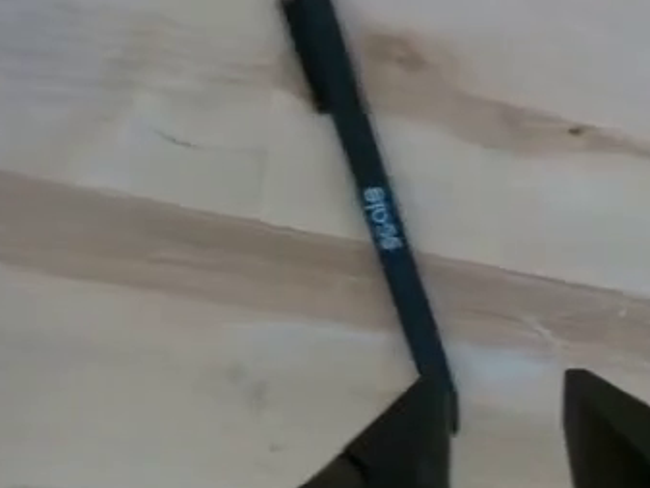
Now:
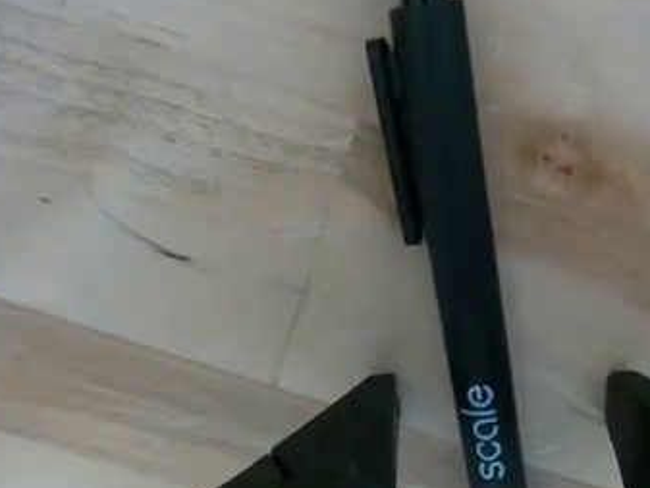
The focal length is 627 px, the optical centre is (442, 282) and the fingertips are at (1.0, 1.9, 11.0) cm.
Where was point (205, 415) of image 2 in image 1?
[216, 248]
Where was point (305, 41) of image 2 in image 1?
[243, 4]
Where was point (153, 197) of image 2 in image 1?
[168, 109]
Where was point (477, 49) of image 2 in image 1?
out of view
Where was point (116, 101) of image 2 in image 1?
[140, 53]
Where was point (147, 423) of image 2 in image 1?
[182, 259]
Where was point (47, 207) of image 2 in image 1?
[106, 124]
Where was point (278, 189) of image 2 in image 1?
[239, 93]
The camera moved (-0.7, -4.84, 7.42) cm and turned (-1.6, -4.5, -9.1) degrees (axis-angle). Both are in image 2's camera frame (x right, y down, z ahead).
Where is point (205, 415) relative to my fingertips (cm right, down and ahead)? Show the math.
Match in image 1: (216, 248)
Lens distortion: small
Corrected for the turn = (216, 248) rotated by (1.6, 4.5, 9.1) degrees = (279, 201)
Shift in y = 201 - 415 = -214 px
Pixels from centre = 201 - 282 = -81 px
Depth = (focal length * move down - pixels from centre * move ahead) / shift = (627 * (-4.84) - (-81) * 7.42) / (-214) = (-3034.68 - (-601.02)) / (-214) = -2433.66 / (-214) = 11.4 cm
Right of the camera = (x - centre x) * depth / focal length = (205 - 442) * 11.4 / 627 = -4.3 cm
Down from the camera = (y - centre y) * depth / focal length = (415 - 282) * 11.4 / 627 = 2.4 cm
From the fingertips = (right, down, depth) - fingertips = (-4.3, 2.4, 11.4) - (1.0, 1.9, 11.0) = (-5.3, 0.5, 0.4) cm
Between the fingers? no
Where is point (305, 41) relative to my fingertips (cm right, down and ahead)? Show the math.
Match in image 1: (243, 4)
Lens distortion: small
Corrected for the turn = (243, 4) rotated by (1.6, 4.5, 9.1) degrees = (341, -36)
Shift in y = -36 - 41 = -77 px
Pixels from centre = -36 - 282 = -318 px
Depth = (focal length * move down - pixels from centre * move ahead) / shift = (627 * (-4.84) - (-318) * 7.42) / (-77) = (-3034.68 - (-2359.56)) / (-77) = -675.12 / (-77) = 8.8 cm
Right of the camera = (x - centre x) * depth / focal length = (305 - 442) * 8.8 / 627 = -1.9 cm
Down from the camera = (y - centre y) * depth / focal length = (41 - 282) * 8.8 / 627 = -3.4 cm
From the fingertips = (right, down, depth) - fingertips = (-1.9, -3.4, 8.8) - (1.0, 1.9, 11.0) = (-2.9, -5.3, -2.2) cm
Between the fingers? no
